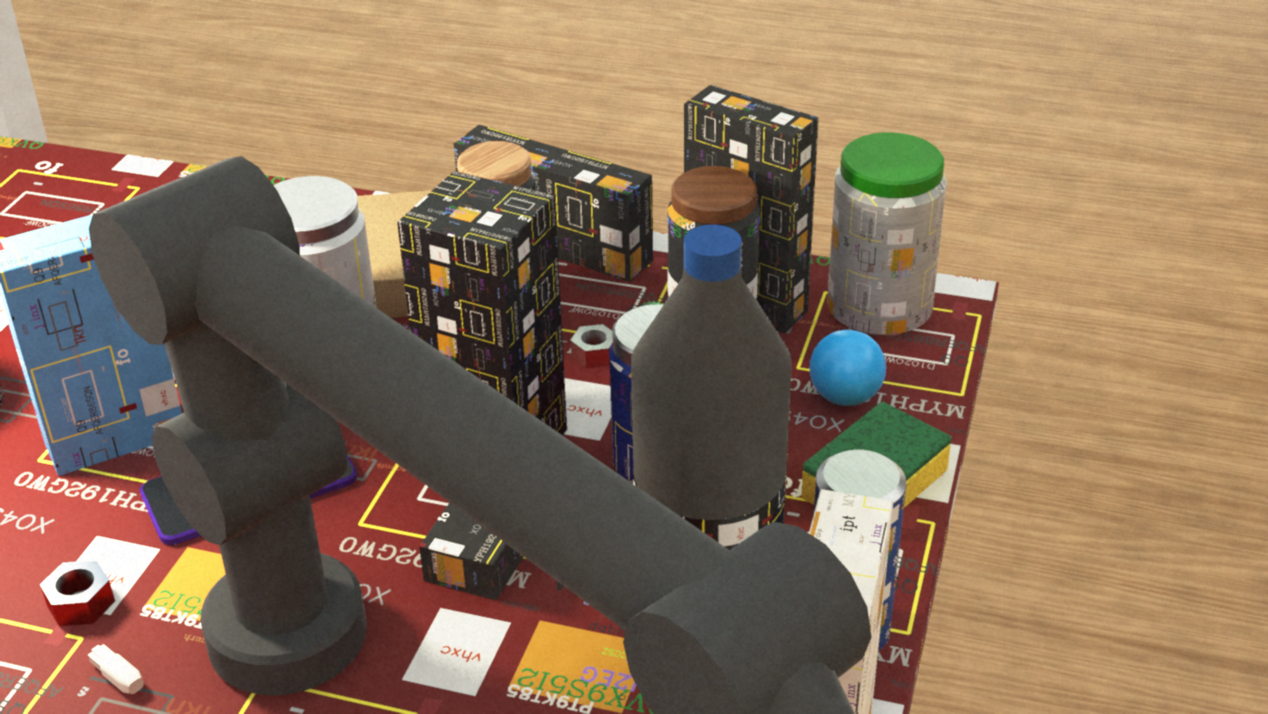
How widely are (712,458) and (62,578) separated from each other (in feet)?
1.54

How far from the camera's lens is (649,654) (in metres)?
0.74

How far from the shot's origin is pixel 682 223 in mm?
1217

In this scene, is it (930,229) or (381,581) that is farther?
(930,229)

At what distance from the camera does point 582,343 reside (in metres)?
1.28

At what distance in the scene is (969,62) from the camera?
11.867 feet

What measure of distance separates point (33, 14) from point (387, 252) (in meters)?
2.90

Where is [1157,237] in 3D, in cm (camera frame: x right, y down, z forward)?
(96.5, -21.9, 304.2)

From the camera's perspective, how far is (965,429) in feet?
4.00

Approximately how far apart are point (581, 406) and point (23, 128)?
64.64 inches

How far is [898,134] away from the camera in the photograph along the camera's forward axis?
1283 mm

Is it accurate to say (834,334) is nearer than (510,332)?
No

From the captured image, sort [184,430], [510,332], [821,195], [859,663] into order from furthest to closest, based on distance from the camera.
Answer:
[821,195] → [510,332] → [184,430] → [859,663]

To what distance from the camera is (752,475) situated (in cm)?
90.4

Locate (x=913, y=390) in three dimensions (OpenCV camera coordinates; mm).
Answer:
(213, 26, 1256)

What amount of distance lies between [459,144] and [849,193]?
34.9cm

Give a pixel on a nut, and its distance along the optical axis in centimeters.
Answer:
(591,345), 128.1 centimeters

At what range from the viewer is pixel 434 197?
1103 mm
